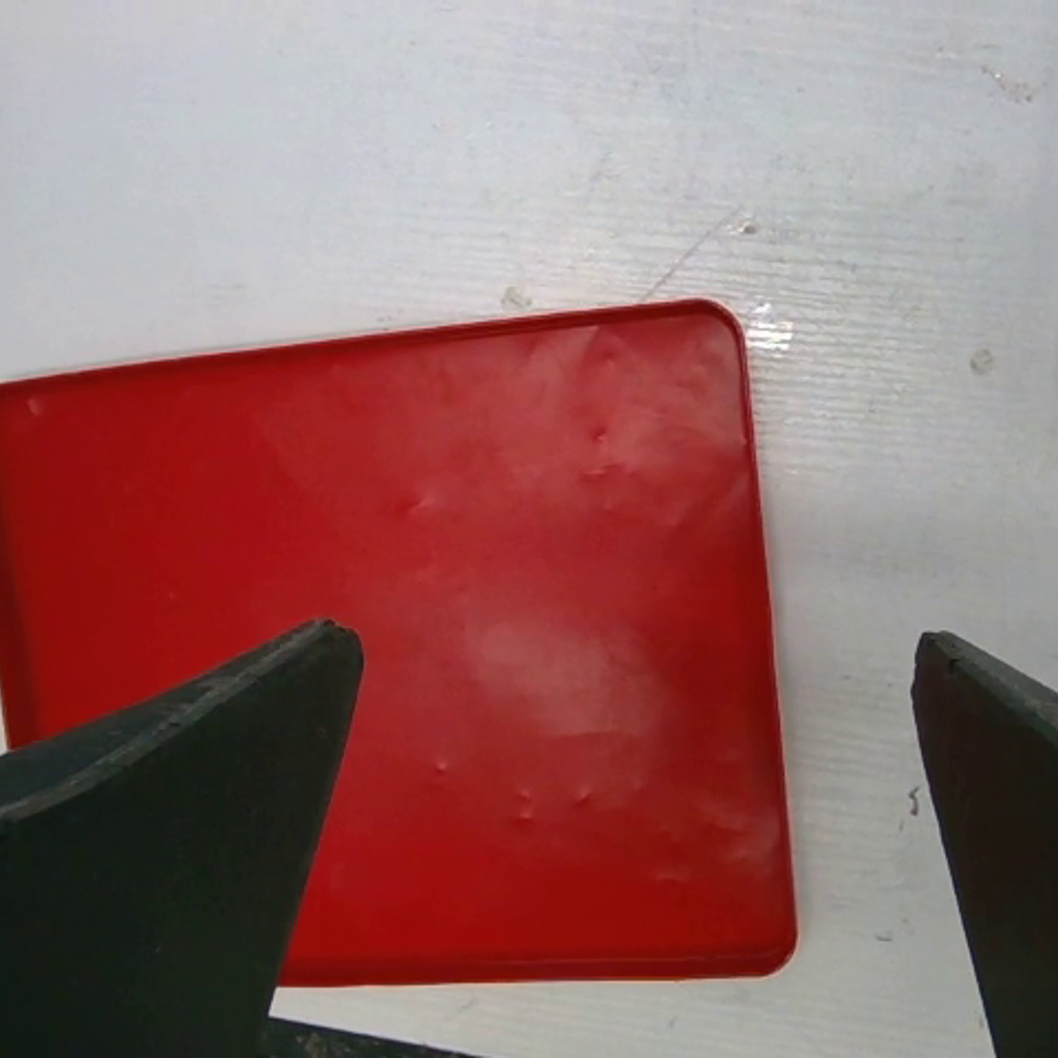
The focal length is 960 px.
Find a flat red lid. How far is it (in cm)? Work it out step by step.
Position in the image: (395, 640)
Edges: (344, 339), (410, 984)
Apparent span = √((410 - 344)² + (984 - 339)²) = 648 px
Real span ≈ 20.8 cm
Distance from the camera = focal length × real span / apparent span = 960 × 20.8 / 648 = 30.8 cm
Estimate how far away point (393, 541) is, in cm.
29.7
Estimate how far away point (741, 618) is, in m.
0.286
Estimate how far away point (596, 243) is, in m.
0.282
